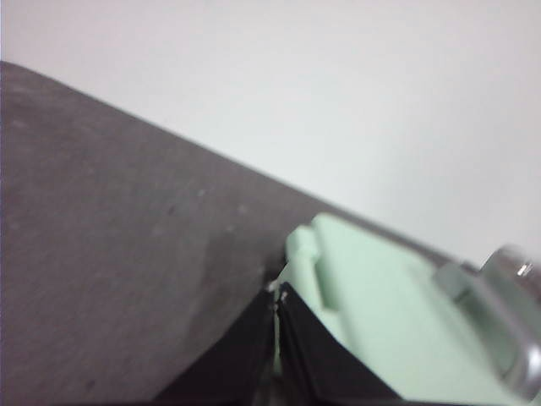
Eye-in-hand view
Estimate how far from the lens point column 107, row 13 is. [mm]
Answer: Around 618 millimetres.
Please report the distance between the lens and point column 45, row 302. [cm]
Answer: Looks like 27.3 centimetres.
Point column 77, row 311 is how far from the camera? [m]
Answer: Its depth is about 0.279 metres.
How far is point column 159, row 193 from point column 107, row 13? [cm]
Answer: ~34.1 centimetres
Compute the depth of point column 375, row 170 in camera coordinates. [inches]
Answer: Its depth is about 29.9 inches.
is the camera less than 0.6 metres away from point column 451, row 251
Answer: No.
